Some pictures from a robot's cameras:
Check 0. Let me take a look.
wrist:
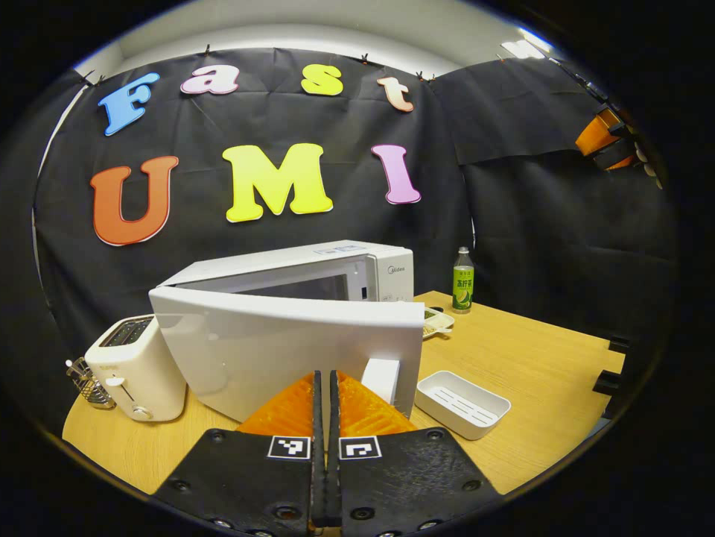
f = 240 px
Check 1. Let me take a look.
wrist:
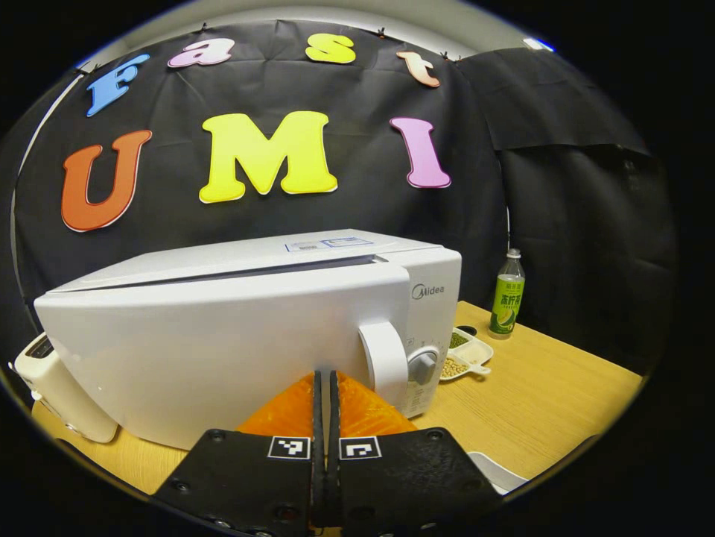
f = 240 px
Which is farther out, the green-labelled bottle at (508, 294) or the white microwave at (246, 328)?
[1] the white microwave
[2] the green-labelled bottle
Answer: 2
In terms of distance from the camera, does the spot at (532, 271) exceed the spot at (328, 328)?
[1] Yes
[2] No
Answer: 1
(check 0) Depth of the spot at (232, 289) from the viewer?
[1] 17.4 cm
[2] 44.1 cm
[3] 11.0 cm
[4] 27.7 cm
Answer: 4
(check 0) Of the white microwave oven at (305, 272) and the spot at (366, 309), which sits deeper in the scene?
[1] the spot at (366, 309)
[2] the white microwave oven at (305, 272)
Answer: 2
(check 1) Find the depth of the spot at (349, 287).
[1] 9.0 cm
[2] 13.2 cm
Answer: 2
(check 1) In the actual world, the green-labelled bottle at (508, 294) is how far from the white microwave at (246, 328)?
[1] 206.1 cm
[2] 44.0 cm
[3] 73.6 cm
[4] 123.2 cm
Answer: 2
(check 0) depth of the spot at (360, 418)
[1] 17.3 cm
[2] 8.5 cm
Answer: 2
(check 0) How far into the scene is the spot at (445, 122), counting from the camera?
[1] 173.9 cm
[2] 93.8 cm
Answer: 2
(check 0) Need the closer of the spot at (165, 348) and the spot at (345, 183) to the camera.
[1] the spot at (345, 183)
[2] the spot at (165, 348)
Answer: 2
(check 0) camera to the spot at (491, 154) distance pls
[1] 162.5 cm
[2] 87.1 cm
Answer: 2
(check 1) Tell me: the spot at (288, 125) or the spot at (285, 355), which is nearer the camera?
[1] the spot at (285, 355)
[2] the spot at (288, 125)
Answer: 1
